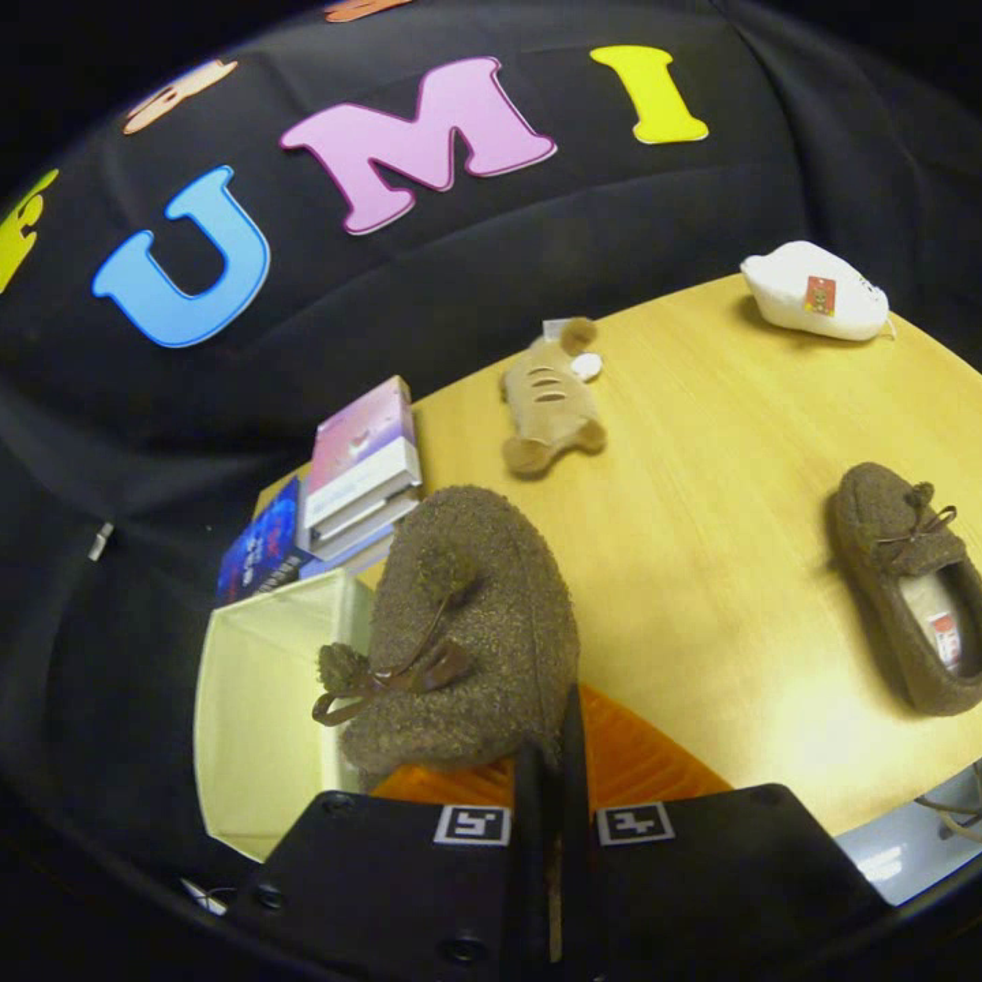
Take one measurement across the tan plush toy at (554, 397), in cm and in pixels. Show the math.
Actual size: about 10.2 cm
Edge pixels: (507, 403), (592, 394)
Size in the image = sqrt((592 - 507)^2 + (403 - 394)^2) = 85 px
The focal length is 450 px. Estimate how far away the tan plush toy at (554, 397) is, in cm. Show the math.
Distance from the camera = focal length * actual size / size in the image = 450 * 10.2 / 85 = 54.0 cm
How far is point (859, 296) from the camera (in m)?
0.37
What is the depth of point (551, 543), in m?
0.45
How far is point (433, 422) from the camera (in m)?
0.68
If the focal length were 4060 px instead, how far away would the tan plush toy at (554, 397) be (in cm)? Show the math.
Distance from the camera = focal length * actual size / size in the image = 4060 * 10.2 / 85 = 487.2 cm
